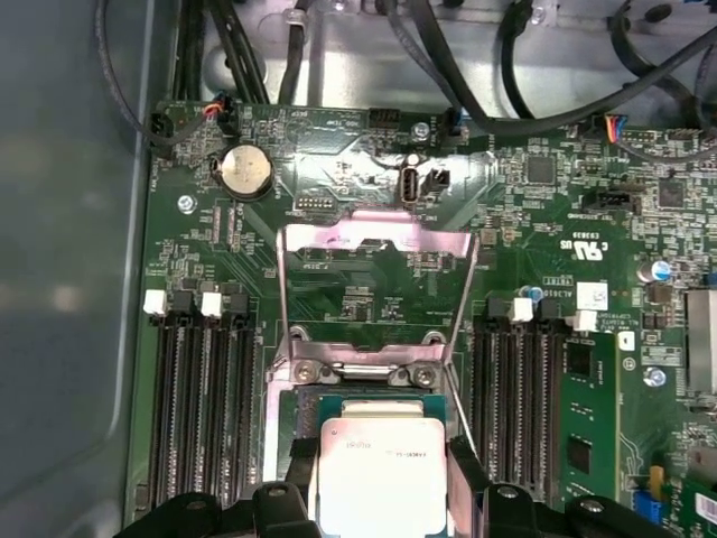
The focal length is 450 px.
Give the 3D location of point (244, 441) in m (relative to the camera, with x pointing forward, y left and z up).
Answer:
(0.172, 0.043, -0.065)

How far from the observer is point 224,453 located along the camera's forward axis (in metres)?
0.171

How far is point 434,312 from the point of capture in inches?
7.12

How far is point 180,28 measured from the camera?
0.201 m

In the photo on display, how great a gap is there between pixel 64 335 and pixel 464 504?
12.7cm

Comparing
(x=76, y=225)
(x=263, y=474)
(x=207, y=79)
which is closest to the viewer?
(x=76, y=225)

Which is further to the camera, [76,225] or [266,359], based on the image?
[266,359]

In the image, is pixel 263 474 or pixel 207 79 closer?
pixel 263 474

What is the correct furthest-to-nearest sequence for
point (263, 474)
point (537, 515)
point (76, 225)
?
1. point (263, 474)
2. point (76, 225)
3. point (537, 515)

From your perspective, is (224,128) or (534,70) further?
(534,70)

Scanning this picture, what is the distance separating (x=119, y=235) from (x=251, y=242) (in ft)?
0.159

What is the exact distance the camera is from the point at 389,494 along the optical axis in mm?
147

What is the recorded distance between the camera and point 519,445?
0.175m

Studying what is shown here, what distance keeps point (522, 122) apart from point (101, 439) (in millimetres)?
201

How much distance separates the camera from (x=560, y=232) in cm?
18.6

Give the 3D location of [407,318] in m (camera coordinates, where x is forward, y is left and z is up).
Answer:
(0.180, -0.021, -0.018)

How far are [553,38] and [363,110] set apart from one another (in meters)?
0.101

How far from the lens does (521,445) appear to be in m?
0.175

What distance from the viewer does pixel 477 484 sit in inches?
4.65

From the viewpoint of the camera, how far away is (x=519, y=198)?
187mm

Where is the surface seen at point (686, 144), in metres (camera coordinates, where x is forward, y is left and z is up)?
(0.192, -0.144, 0.057)

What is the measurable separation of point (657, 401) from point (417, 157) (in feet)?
0.462

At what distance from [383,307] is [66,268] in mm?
110
